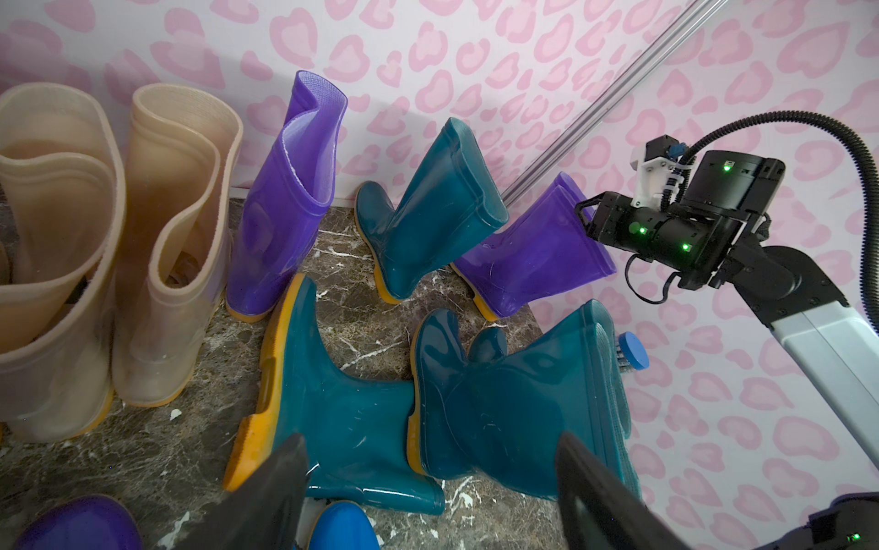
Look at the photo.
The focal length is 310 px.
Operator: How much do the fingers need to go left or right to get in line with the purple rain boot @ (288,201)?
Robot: 10.6 cm to the left
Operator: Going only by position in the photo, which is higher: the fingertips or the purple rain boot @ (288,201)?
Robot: the purple rain boot @ (288,201)
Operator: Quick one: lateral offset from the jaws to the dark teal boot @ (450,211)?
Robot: 2.8 cm to the right
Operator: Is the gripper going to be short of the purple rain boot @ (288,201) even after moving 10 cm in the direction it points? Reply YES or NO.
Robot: YES
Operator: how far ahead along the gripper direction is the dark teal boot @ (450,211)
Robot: 33.9 cm
